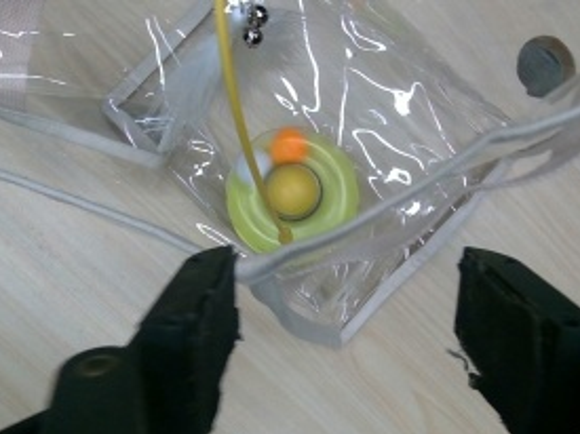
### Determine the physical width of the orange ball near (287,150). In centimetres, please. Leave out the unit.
2.3

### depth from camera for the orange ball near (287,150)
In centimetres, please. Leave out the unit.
29.4

